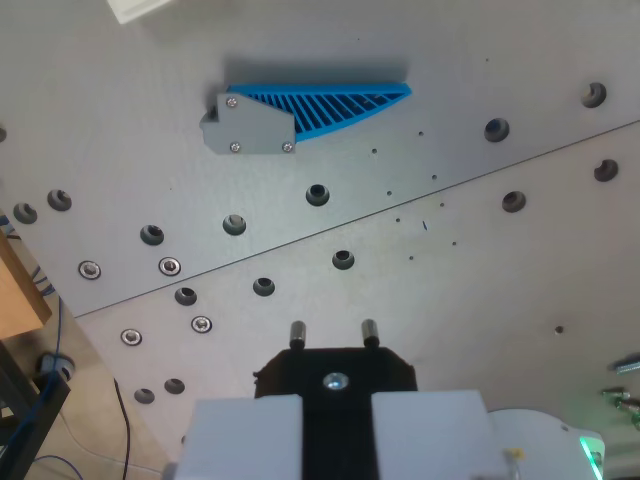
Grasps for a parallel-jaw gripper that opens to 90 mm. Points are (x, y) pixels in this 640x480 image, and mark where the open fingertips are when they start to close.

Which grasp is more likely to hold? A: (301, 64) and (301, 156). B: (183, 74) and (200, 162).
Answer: A

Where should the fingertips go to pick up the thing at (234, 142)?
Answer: [[305, 66], [306, 154]]

